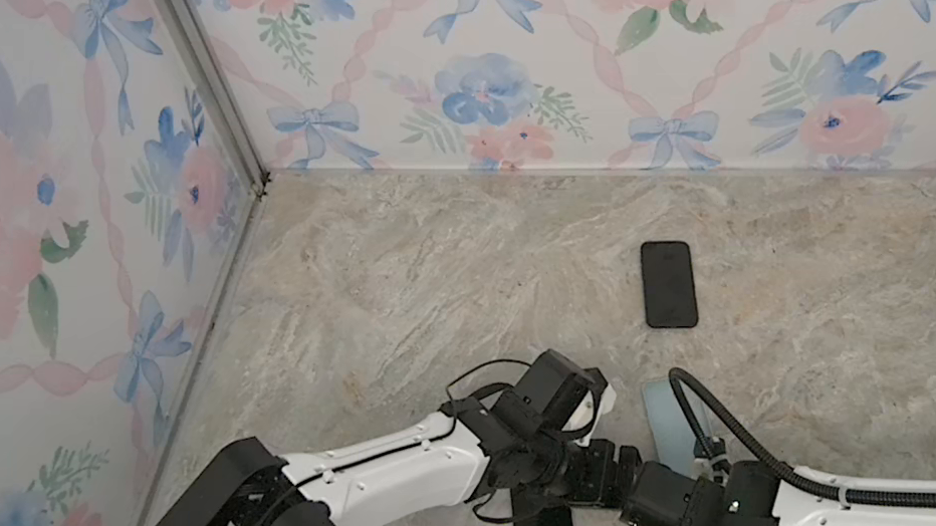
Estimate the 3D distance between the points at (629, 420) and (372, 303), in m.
0.402
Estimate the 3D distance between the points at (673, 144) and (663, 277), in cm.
25.1
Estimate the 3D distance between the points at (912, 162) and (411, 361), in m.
0.877
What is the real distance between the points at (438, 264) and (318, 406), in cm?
26.6
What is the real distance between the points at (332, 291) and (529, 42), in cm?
45.9
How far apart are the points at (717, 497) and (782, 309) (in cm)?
46.7
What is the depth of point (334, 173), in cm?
123.6
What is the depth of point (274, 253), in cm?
113.5
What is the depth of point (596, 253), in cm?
113.7
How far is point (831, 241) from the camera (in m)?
1.157
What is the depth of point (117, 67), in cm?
90.4
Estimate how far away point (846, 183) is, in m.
1.235
